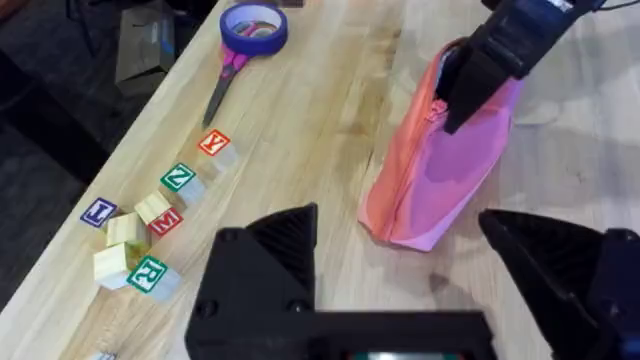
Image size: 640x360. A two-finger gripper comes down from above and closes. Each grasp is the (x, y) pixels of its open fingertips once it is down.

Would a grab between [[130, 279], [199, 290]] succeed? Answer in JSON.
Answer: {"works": false, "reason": "blocked"}

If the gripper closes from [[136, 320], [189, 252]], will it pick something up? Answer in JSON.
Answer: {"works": true}

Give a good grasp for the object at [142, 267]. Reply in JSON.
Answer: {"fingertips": [[141, 303], [175, 261]]}

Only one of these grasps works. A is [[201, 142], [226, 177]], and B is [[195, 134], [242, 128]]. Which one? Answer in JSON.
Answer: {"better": "A", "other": "misses"}

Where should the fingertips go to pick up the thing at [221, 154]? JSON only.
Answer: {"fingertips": [[200, 170], [238, 141]]}

